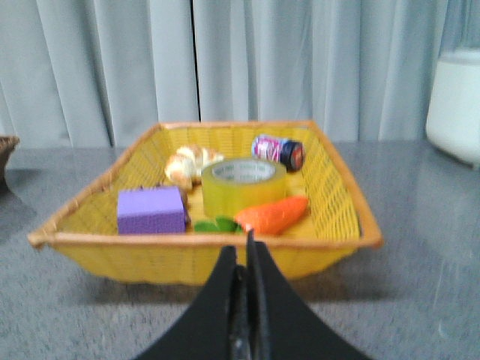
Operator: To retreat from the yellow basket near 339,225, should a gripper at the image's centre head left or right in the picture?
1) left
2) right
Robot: 1
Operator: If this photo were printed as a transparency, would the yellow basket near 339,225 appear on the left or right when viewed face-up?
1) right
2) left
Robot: 1
